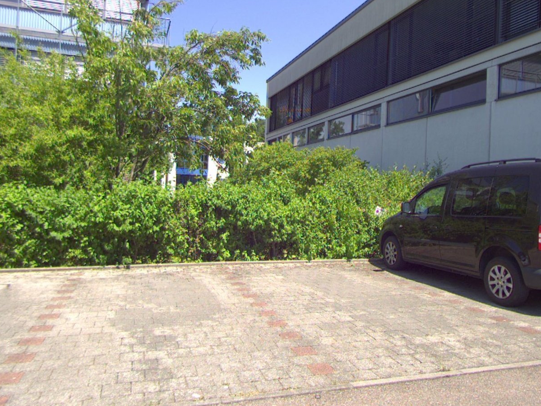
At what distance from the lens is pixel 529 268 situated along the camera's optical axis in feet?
17.7

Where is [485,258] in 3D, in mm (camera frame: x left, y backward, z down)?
(-2947, -6099, 727)

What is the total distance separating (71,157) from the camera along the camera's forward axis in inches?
367

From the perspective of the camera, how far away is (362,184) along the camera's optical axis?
11.6 metres

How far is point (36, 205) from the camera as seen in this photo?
24.6 ft

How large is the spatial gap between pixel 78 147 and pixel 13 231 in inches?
73.9

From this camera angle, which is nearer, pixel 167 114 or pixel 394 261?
pixel 394 261

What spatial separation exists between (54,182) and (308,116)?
1799 cm

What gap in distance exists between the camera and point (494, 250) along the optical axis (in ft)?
20.2

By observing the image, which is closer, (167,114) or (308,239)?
(308,239)

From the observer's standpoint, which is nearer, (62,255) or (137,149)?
(62,255)

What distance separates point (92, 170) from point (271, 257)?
3.93 meters

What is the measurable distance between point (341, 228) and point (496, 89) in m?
6.58

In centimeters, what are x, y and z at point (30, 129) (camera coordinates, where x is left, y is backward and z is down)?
(434, -800, -128)

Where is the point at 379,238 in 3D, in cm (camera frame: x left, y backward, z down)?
(-214, -874, 66)

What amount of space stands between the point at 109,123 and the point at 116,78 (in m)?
1.49

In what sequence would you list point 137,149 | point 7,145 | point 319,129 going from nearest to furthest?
point 7,145
point 137,149
point 319,129

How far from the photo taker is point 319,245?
949 cm

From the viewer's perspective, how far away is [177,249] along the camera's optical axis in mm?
8447

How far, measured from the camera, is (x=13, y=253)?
24.8 ft

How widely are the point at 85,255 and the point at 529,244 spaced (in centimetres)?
705

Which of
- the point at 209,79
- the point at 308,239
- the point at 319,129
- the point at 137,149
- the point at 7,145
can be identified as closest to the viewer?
the point at 7,145

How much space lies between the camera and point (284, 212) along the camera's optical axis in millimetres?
8743
